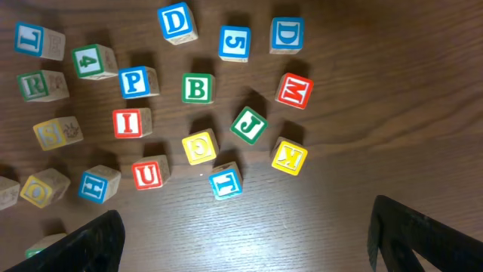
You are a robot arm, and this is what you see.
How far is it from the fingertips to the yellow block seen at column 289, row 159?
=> 6.8 inches
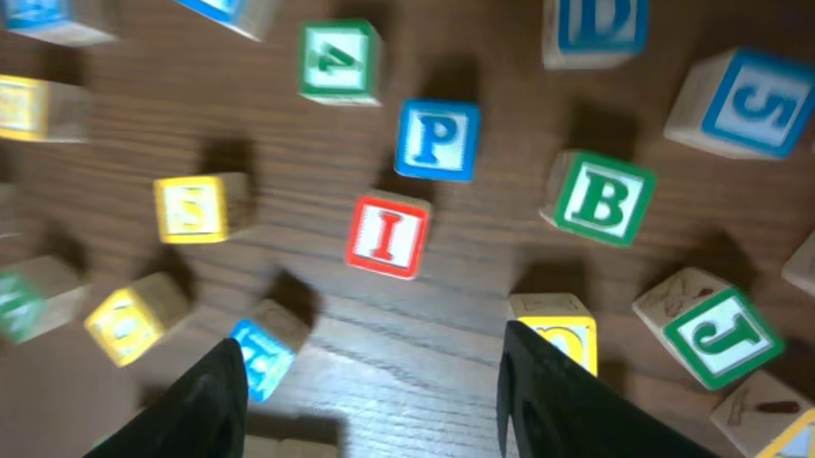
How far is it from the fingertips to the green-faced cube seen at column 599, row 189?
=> 5.0 inches
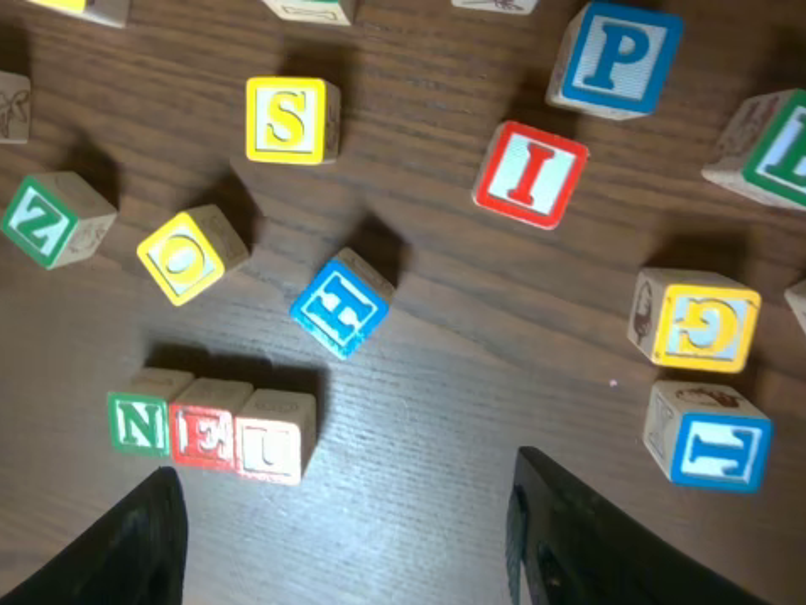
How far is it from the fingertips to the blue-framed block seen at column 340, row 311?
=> 4.9 inches
